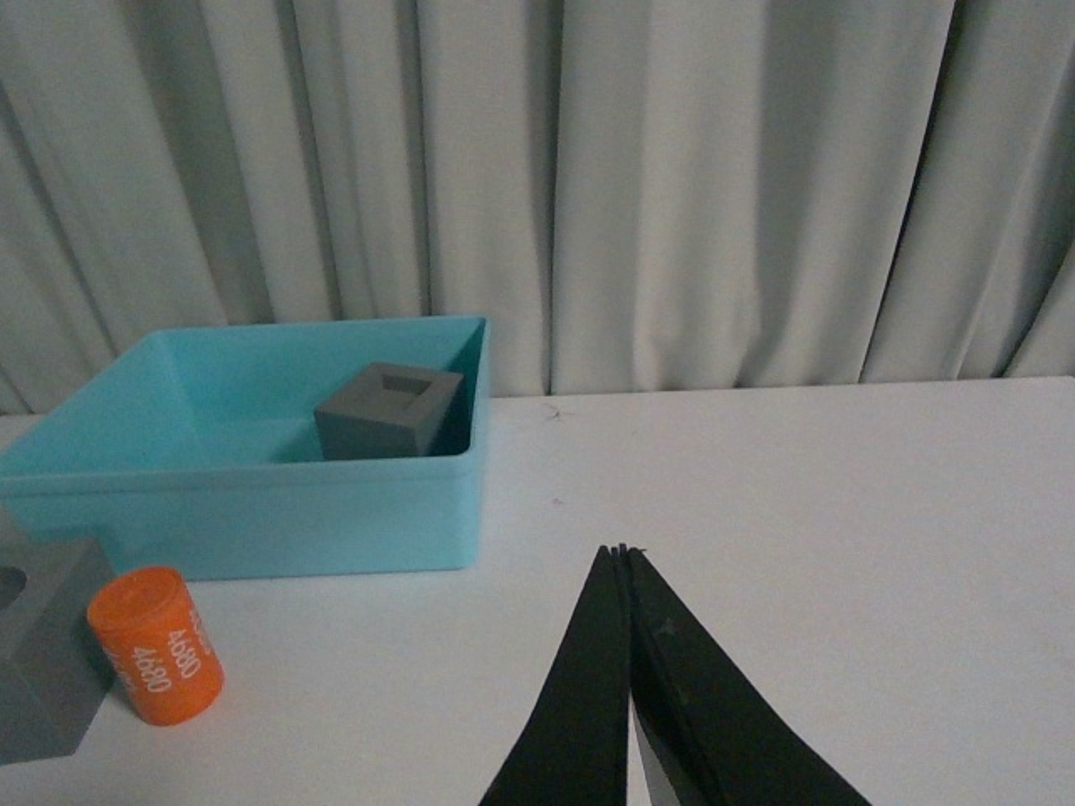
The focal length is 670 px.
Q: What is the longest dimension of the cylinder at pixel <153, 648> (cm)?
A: I'd guess 9.3 cm.
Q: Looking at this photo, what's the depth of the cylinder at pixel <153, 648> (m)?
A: Depth: 0.349 m.
